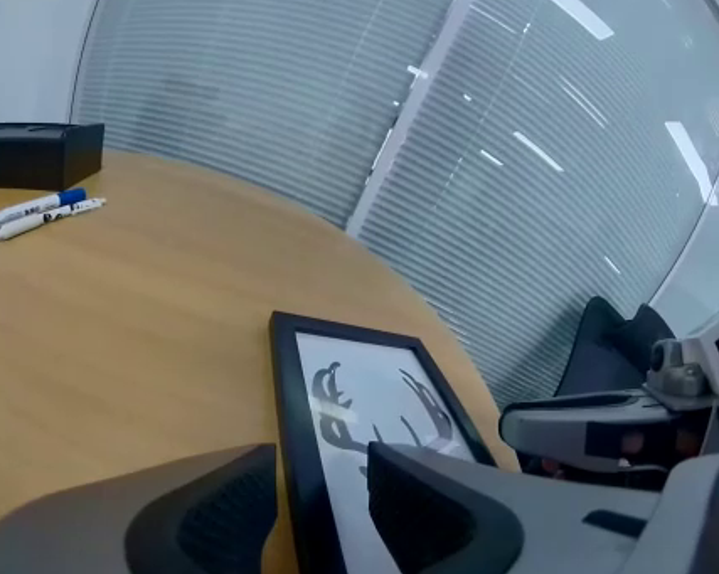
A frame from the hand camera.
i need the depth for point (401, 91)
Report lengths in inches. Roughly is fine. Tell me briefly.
The range from the camera to point (401, 91) is 22 inches.
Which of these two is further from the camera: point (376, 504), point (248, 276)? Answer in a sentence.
Given point (376, 504) and point (248, 276), the farther one from the lens is point (248, 276).
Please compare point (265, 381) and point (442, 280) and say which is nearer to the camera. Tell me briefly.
Depth-wise, of point (265, 381) and point (442, 280), the nearer is point (265, 381).
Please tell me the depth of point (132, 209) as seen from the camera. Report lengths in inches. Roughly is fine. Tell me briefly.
The photo places point (132, 209) at a depth of 10 inches.
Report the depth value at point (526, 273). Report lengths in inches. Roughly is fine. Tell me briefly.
The photo places point (526, 273) at a depth of 29 inches.
